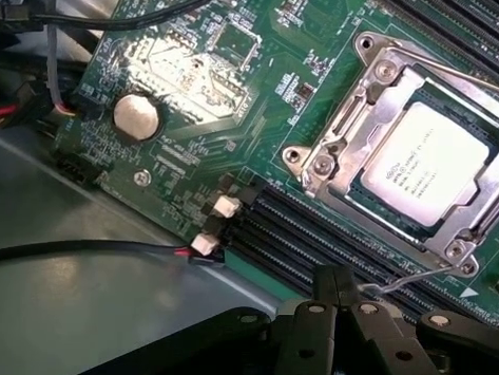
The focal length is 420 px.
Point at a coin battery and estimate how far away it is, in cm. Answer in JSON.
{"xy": [137, 115], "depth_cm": 17.8}
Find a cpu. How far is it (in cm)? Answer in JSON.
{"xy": [427, 166], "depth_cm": 17.0}
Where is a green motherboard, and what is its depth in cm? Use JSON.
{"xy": [228, 47], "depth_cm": 17.3}
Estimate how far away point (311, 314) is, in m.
0.107
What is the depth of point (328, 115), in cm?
17.6
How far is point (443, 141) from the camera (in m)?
0.167
